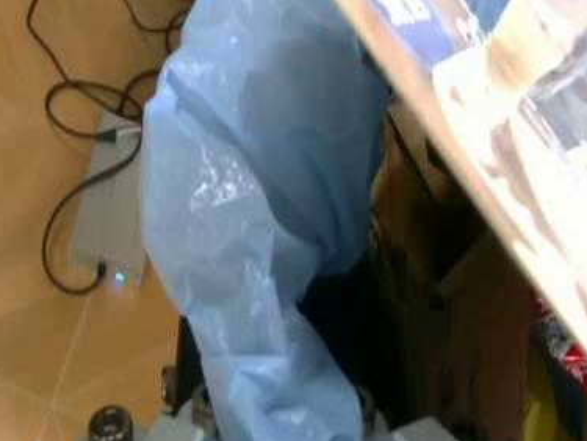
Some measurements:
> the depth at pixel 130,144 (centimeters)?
96.2 cm
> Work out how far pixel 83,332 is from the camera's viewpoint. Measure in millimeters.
814 mm
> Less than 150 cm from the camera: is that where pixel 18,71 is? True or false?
true
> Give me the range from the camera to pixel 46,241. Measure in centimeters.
84.7 cm
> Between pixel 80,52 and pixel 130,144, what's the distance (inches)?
9.3 in
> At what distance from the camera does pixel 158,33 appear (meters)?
1.185 m
